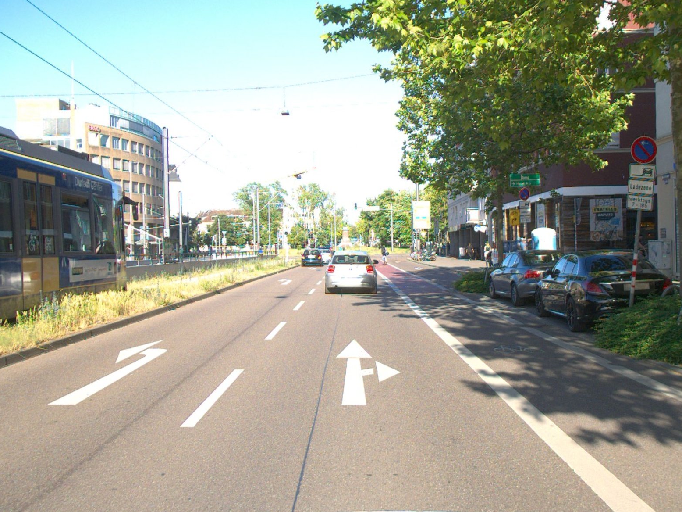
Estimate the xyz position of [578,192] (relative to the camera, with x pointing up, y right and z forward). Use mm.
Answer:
(3308, 13065, 38421)

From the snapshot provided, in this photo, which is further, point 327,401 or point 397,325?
point 397,325

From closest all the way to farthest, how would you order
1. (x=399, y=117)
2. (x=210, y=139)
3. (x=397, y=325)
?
1. (x=397, y=325)
2. (x=399, y=117)
3. (x=210, y=139)

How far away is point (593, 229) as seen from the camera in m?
38.3

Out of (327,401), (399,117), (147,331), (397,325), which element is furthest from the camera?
(399,117)

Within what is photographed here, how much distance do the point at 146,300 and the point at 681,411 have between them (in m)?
12.6

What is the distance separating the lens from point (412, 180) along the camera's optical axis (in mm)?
25904

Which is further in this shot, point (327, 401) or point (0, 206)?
point (0, 206)

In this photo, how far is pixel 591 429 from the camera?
19.5ft

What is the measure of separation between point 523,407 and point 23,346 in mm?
6832

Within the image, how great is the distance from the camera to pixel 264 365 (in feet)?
30.1

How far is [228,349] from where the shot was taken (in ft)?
35.0

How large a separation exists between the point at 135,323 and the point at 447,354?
6.69 metres

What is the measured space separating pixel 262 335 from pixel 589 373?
223 inches

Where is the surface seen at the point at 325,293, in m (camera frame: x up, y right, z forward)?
(-1.18, -0.52, 23.72)

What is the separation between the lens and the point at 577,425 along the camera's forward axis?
614 cm

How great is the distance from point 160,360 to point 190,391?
2.19m

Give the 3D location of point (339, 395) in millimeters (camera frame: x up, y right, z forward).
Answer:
(-1378, -9, 7340)

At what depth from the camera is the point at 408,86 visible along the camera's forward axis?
37.9 feet

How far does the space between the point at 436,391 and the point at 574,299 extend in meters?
6.56

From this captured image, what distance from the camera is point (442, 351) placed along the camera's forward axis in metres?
10.6

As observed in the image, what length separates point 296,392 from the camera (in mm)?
7462

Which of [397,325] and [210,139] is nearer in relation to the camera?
[397,325]
